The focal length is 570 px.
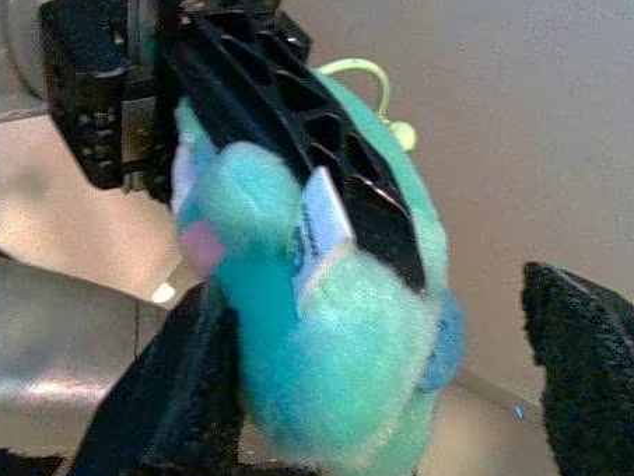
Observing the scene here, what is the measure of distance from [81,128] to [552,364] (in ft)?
0.359

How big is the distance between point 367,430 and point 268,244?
3.1cm

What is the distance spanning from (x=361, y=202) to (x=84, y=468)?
0.053 metres

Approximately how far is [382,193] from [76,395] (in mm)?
235

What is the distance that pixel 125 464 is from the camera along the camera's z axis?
0.072m

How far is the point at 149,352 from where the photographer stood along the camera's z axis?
0.291ft

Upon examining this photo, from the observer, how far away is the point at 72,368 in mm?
279

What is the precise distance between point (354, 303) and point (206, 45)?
65 millimetres

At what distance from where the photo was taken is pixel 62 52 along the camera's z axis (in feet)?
0.399

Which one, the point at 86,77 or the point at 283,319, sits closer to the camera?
the point at 283,319

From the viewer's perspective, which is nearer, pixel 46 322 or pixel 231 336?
pixel 231 336

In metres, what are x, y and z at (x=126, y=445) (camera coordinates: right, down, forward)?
(-0.024, 0.026, 0.074)

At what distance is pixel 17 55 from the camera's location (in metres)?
0.137

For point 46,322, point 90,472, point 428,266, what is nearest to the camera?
point 90,472

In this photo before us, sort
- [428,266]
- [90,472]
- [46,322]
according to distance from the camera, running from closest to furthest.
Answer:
[90,472] < [428,266] < [46,322]

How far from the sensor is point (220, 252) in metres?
0.096

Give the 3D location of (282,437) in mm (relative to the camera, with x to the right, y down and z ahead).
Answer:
(-5, 28, 82)

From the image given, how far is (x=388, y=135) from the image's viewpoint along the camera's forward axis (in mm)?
112

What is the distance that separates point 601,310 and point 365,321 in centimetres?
3.9

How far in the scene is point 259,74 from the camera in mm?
109

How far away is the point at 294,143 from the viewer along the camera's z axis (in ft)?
0.311

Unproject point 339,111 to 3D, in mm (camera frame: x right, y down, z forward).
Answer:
(4, -23, 102)

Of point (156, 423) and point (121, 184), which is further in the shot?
point (121, 184)
